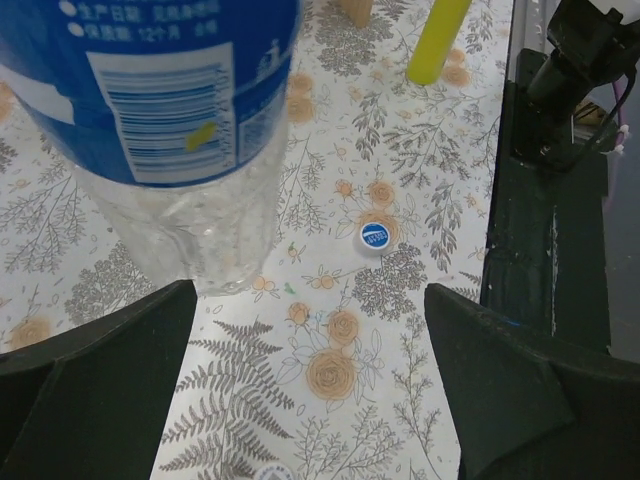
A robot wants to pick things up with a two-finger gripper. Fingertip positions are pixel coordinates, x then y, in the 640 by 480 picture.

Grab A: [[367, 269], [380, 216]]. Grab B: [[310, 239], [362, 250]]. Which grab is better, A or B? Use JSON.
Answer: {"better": "A", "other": "finger_hits_object"}

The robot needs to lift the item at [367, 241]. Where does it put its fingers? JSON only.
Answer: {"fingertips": [[348, 229], [395, 254]]}

